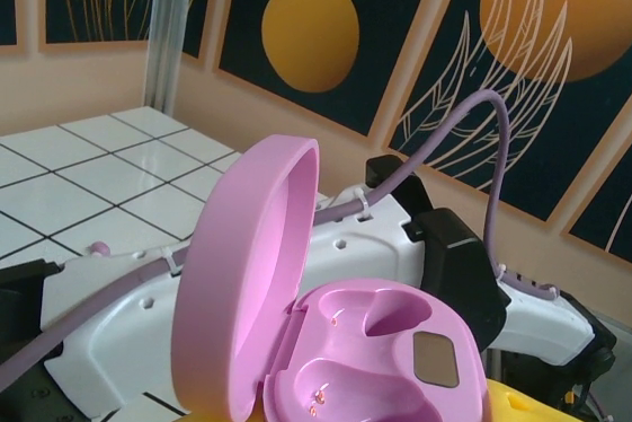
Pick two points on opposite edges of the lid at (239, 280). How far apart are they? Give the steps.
True size ≈ 4.9 cm
Opposite edges: (203, 412), (280, 135)
Size in the image = √((280 - 203)² + (412 - 135)²) = 288 px
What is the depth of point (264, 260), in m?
0.098
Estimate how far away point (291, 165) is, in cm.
7.6
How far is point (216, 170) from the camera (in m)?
0.733
